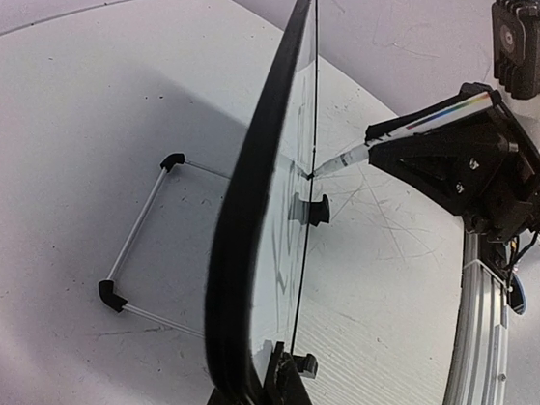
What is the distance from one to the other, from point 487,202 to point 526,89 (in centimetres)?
8.1

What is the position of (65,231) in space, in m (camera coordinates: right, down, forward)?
(-0.162, 0.023, 0.225)

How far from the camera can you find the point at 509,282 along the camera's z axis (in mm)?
438

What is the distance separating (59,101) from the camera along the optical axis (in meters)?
0.29

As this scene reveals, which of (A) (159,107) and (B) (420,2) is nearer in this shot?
(A) (159,107)

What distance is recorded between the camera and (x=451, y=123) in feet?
0.57

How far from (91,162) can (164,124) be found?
0.320 ft

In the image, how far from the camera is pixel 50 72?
30.8 cm

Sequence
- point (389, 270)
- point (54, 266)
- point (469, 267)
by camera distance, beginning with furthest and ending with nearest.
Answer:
1. point (469, 267)
2. point (389, 270)
3. point (54, 266)

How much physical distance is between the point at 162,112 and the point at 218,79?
12.0 cm

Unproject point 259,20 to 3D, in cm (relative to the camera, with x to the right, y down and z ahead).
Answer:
(-2.1, -39.0, 63.4)

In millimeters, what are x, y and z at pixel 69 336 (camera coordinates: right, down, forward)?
(-138, 93, 185)

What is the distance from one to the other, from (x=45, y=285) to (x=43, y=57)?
0.29 m

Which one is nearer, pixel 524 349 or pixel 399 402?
pixel 399 402

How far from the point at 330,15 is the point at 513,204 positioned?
2.008ft

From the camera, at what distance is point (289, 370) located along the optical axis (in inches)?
3.14

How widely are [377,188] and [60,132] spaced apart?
39.5 cm

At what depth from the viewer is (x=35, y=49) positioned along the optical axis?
31.6cm

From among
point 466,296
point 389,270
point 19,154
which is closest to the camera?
point 19,154

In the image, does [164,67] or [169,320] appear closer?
[169,320]

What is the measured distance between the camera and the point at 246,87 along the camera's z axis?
17.63 inches

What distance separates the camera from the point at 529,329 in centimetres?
41.1

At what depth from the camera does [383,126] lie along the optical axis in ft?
0.64
